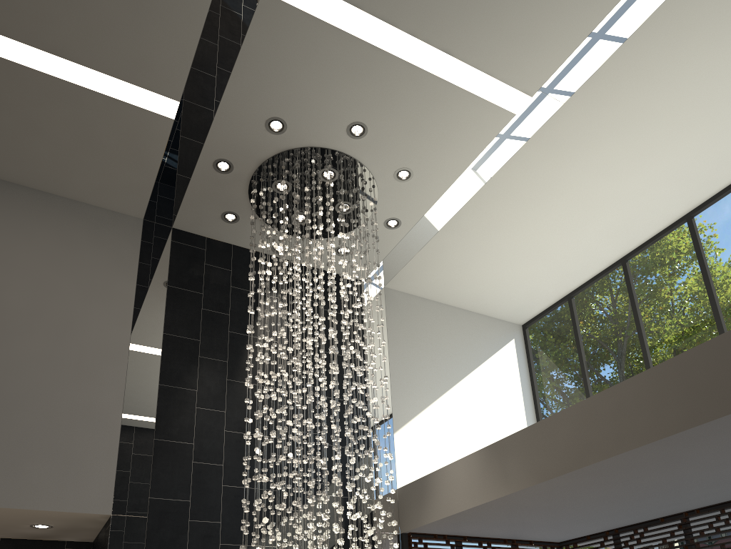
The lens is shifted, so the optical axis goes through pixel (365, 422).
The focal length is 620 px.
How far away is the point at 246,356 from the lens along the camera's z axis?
6.49m

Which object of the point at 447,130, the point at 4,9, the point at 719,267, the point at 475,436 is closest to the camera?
the point at 4,9

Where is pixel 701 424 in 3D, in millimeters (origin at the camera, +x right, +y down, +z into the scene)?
(2079, 15, 3810)

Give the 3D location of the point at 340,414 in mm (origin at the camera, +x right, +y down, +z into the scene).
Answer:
(-273, -84, 6814)

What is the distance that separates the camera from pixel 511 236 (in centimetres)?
698

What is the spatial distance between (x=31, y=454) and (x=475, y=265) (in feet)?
17.1

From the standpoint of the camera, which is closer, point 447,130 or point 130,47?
point 130,47

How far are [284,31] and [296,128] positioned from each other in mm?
900

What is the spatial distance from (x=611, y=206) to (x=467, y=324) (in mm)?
2359

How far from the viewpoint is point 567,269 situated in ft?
25.0

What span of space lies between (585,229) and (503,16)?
288 cm

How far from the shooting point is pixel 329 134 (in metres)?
5.51

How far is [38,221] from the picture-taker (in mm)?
5885

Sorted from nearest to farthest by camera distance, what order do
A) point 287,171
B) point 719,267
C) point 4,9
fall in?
point 4,9 → point 287,171 → point 719,267

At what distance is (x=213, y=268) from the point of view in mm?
6660

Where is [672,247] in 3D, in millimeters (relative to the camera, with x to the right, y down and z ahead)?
(3426, -1947, 6863)

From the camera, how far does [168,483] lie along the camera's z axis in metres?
5.64

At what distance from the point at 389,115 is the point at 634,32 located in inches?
78.2

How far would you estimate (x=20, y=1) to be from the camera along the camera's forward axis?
432 centimetres

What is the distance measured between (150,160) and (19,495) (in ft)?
10.5

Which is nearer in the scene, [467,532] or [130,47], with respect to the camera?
[130,47]

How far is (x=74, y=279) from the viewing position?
19.2ft

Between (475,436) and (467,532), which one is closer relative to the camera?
(467,532)
